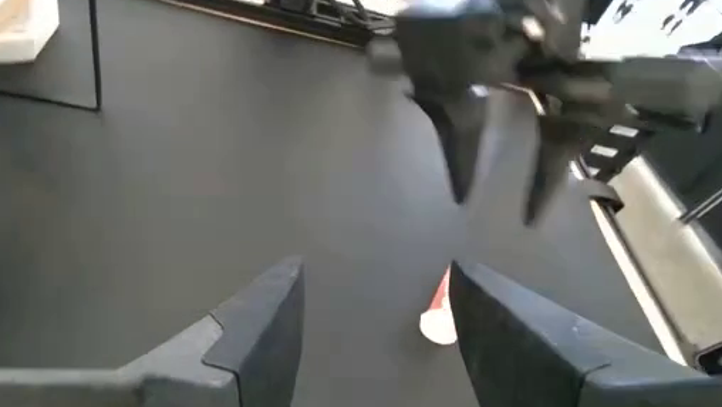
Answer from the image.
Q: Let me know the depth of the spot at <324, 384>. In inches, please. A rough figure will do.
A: 11 in.
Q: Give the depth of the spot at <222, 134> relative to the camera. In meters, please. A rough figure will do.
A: 0.40 m.
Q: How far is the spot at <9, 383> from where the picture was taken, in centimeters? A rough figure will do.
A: 3 cm.
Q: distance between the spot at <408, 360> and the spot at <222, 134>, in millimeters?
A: 243 mm.
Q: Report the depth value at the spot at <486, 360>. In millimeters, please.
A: 87 mm.
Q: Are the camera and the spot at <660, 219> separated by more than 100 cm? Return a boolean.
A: True
